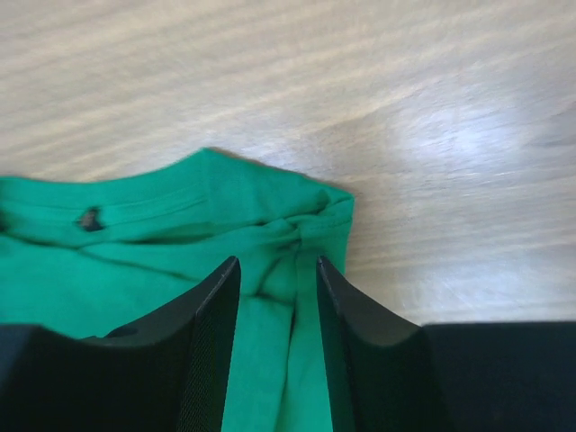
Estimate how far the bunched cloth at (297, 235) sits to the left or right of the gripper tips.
right by 1.0 cm
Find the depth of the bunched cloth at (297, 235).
17.3 cm
